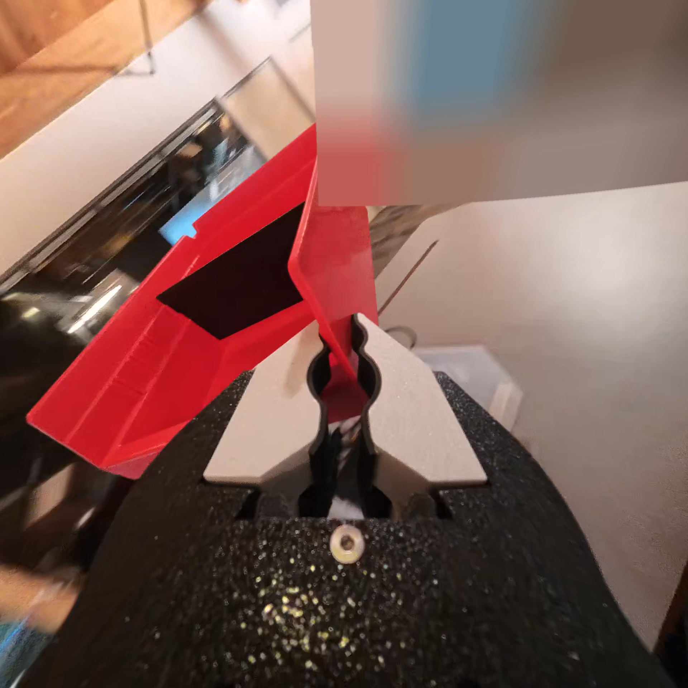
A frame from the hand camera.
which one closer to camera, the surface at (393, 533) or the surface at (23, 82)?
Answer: The surface at (393, 533).
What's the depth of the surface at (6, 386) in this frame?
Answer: 3.0 m.
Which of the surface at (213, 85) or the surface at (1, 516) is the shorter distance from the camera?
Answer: The surface at (1, 516).
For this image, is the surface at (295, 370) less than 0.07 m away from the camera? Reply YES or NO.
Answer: NO.
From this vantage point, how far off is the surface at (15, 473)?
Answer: 2.6 m.
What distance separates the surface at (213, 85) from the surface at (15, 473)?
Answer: 4.6 m.
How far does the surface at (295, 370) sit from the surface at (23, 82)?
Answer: 4.6 m.
